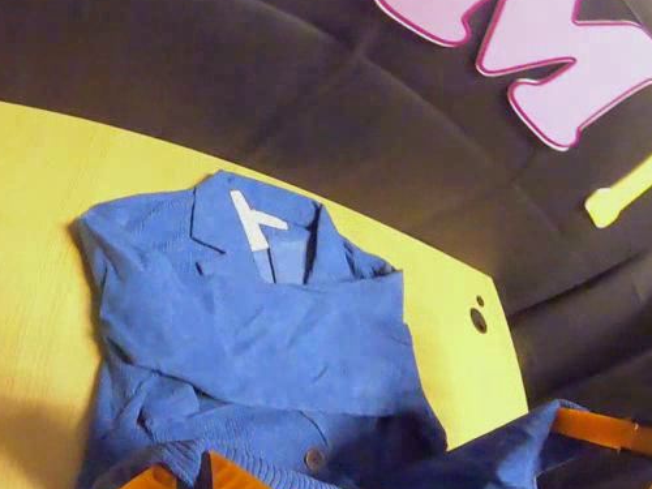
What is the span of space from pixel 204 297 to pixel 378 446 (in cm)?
25.4

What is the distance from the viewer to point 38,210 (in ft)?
1.111

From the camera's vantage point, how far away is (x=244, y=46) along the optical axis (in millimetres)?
397

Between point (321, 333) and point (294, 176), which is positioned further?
point (294, 176)

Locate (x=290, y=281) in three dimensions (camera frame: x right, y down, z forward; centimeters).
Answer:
(-4.1, 4.7, 47.5)

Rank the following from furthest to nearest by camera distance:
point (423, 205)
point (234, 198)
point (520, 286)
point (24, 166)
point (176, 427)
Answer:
point (520, 286) > point (423, 205) > point (234, 198) > point (24, 166) > point (176, 427)

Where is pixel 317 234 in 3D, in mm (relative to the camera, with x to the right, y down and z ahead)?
(-10, -15, 545)

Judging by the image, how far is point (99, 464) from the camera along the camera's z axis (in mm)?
223

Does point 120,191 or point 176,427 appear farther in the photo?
point 120,191

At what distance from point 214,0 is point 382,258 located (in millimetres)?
437

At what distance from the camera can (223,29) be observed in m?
0.374

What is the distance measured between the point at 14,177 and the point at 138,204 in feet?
0.464

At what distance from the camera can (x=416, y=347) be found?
544mm

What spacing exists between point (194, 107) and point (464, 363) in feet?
1.814

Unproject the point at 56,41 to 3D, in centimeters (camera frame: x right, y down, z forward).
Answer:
(-25.1, -26.5, 32.8)

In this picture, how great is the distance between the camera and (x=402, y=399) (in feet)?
1.437

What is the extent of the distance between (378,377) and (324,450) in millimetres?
120

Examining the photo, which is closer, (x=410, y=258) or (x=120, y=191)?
(x=120, y=191)

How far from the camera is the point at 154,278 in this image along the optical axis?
1.055ft

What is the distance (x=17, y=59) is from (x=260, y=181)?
34.9cm

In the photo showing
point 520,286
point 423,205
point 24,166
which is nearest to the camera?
point 24,166

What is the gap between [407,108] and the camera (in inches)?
19.42

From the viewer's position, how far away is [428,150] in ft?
1.832
